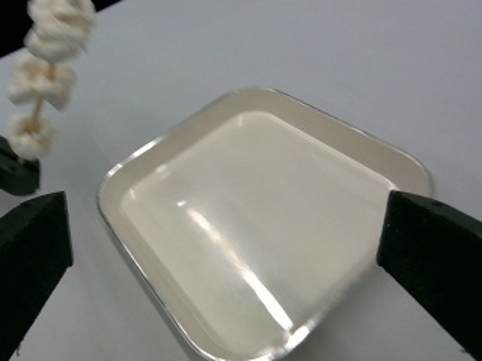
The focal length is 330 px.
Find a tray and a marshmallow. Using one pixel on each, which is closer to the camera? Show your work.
Tray: at (241, 205), depth ≈ 19.9 cm
Marshmallow: at (30, 136), depth ≈ 15.7 cm
Depths: 15.7 < 19.9
Answer: marshmallow
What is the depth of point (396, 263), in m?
0.085
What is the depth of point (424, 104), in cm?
22.2
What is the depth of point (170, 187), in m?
0.222
